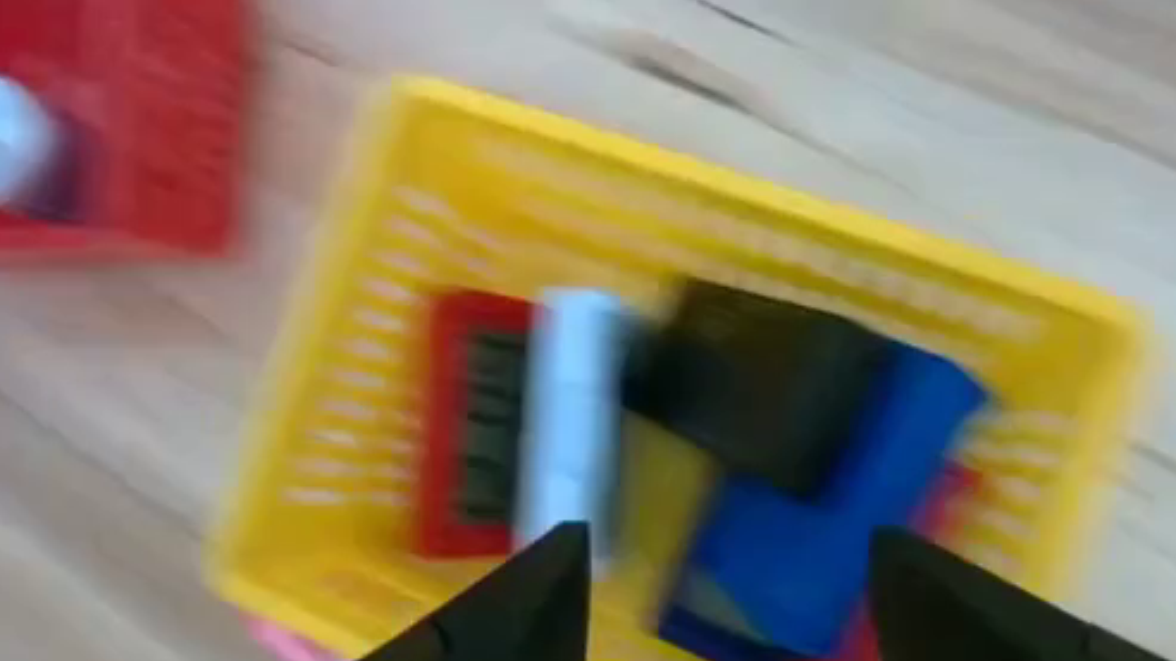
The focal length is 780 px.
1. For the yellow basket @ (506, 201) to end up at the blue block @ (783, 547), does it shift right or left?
right
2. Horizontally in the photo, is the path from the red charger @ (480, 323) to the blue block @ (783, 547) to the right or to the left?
right
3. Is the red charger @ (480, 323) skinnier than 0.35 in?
no
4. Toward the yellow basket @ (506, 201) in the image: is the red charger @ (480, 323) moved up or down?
up
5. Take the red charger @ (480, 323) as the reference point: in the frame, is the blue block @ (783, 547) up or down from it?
down
